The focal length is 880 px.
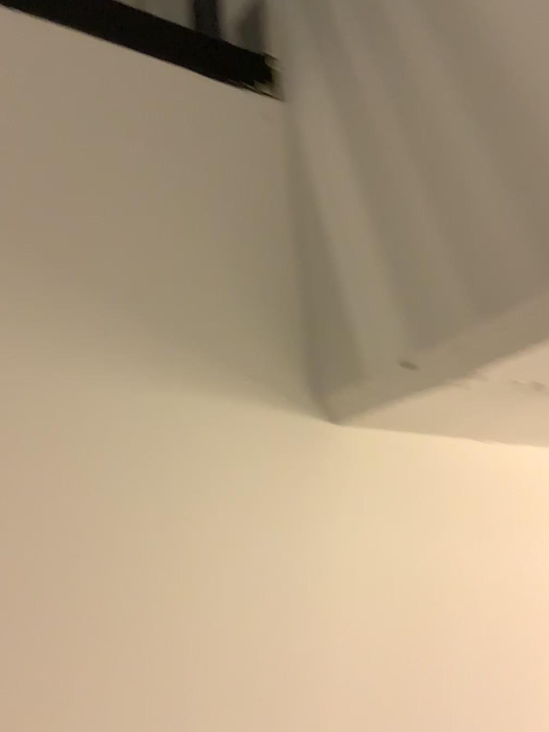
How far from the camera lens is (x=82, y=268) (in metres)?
0.71

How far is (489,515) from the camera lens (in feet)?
2.97

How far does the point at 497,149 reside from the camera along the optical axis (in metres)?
0.63

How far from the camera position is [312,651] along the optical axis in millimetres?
717

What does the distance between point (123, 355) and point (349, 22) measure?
39 centimetres

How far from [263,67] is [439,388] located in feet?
1.32

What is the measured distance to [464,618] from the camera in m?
0.83

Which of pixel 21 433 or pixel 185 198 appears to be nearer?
pixel 21 433

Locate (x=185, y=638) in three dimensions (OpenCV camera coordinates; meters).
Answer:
(-0.07, 0.21, 0.66)

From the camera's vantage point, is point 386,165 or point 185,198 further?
point 185,198

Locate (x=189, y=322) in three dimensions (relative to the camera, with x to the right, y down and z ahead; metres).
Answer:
(-0.07, -0.04, 0.76)

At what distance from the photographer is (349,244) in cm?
78

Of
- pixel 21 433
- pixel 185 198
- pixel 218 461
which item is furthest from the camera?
pixel 185 198

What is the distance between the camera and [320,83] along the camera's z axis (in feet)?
2.70

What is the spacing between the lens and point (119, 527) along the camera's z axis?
65 centimetres

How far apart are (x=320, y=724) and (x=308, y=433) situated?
24 centimetres

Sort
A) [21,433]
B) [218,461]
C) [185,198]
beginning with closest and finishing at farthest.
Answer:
[21,433], [218,461], [185,198]

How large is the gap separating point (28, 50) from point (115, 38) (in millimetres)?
135

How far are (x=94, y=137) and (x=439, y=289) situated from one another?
327mm

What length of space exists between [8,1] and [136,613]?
22.4 inches

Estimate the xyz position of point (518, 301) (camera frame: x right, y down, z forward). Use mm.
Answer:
(172, -45, 620)

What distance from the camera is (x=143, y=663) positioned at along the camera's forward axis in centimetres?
63
